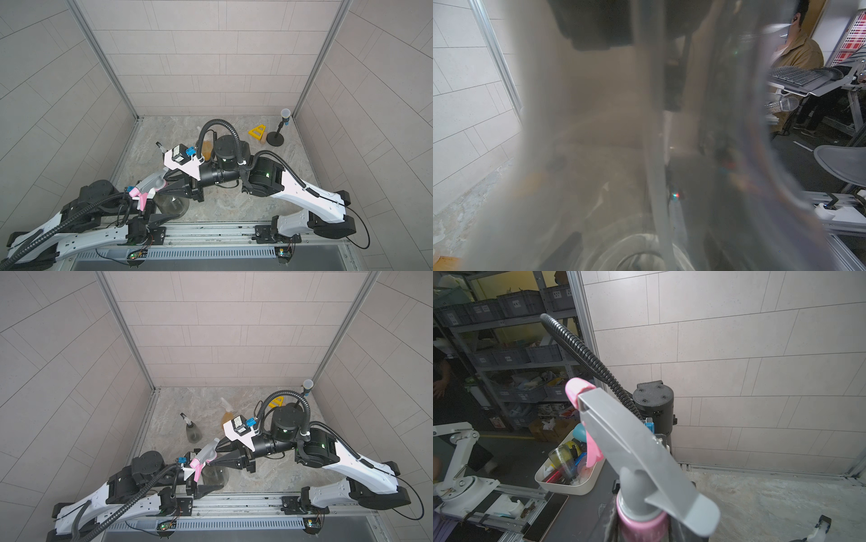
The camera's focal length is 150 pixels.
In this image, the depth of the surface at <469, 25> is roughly 57.1 cm.
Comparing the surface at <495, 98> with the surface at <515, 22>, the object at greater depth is the surface at <495, 98>.
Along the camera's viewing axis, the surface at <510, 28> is 63.4 cm out.
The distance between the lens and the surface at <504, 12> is 61.5 cm.
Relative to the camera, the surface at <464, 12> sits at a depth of 55.5 cm.
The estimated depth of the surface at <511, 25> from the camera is 61.5 cm.
